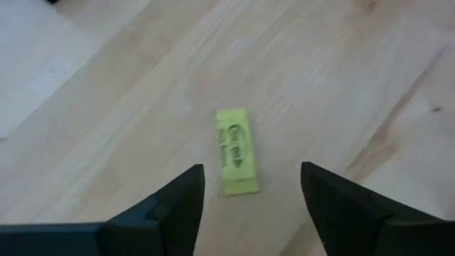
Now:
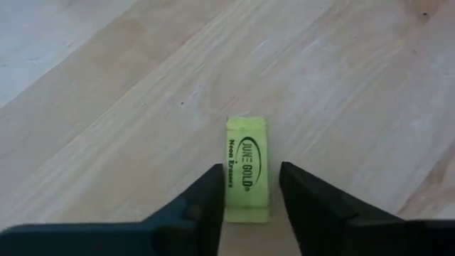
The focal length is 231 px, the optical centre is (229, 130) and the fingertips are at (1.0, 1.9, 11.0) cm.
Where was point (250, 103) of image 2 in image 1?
[226, 91]
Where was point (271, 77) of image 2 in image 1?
[242, 70]
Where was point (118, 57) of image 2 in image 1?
[121, 63]
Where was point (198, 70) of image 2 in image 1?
[184, 68]
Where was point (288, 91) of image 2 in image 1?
[256, 78]
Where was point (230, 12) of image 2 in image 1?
[209, 19]
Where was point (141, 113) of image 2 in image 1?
[139, 108]
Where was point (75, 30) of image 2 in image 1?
[86, 44]
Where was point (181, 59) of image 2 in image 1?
[170, 61]
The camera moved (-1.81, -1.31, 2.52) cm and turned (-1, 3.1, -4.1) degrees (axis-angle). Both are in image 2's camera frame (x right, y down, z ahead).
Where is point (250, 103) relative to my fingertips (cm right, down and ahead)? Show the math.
Match in image 1: (226, 91)
Lens distortion: small
Without the rotation = (226, 91) rotated by (1, -3.1, 4.1) degrees = (216, 86)
Disparity in x = 216 - 250 = -34 px
Pixels from centre = 216 - 229 = -13 px
Depth = (focal length × move right - pixels from centre × move ahead) / disparity = (231 × (-1.81) - (-13) × 2.52) / (-34) = (-418.11 - (-32.76)) / (-34) = -385.35 / (-34) = 11.3 cm
Right of the camera = (x - centre x) × depth / focal length = (250 - 229) × 11.3 / 231 = 1.0 cm
Down from the camera = (y - centre y) × depth / focal length = (103 - 130) × 11.3 / 231 = -1.3 cm
From the fingertips = (right, down, depth) - fingertips = (1.0, -1.3, 11.3) - (1.0, 1.9, 11.0) = (0.0, -3.2, 0.3) cm
Would closing now pinch that exact spot? no
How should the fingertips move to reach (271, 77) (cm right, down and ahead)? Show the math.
Match in image 1: (242, 70)
Lens distortion: small
Without the rotation = (242, 70) rotated by (1, -3.1, 4.1) degrees = (234, 66)
Disparity in x = 234 - 271 = -37 px
Pixels from centre = 234 - 229 = 5 px
Depth = (focal length × move right - pixels from centre × move ahead) / disparity = (231 × (-1.81) - 5 × 2.52) / (-37) = (-418.11 - 12.6) / (-37) = -430.71 / (-37) = 11.6 cm
Right of the camera = (x - centre x) × depth / focal length = (271 - 229) × 11.6 / 231 = 2.1 cm
Down from the camera = (y - centre y) × depth / focal length = (77 - 130) × 11.6 / 231 = -2.7 cm
From the fingertips = (right, down, depth) - fingertips = (2.1, -2.7, 11.6) - (1.0, 1.9, 11.0) = (1.1, -4.6, 0.6) cm
Would closing now pinch that exact spot? no
